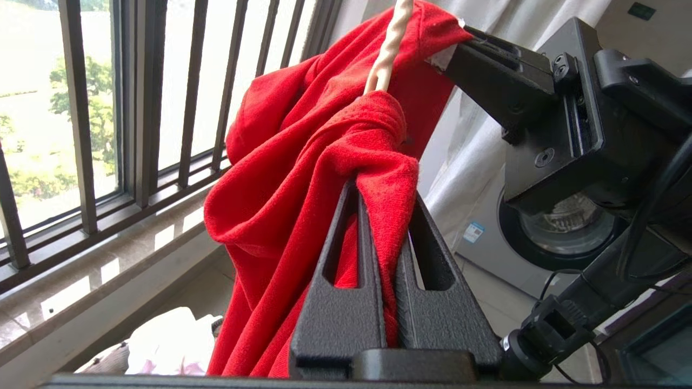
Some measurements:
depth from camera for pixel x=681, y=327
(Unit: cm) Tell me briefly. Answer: The depth is 127 centimetres.
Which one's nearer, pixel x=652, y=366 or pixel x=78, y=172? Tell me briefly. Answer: It looks like pixel x=78, y=172 is nearer.
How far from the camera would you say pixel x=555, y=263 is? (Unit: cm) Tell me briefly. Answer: 141 centimetres, roughly.
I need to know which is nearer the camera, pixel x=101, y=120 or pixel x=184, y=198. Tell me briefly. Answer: Pixel x=101, y=120 is closer to the camera.
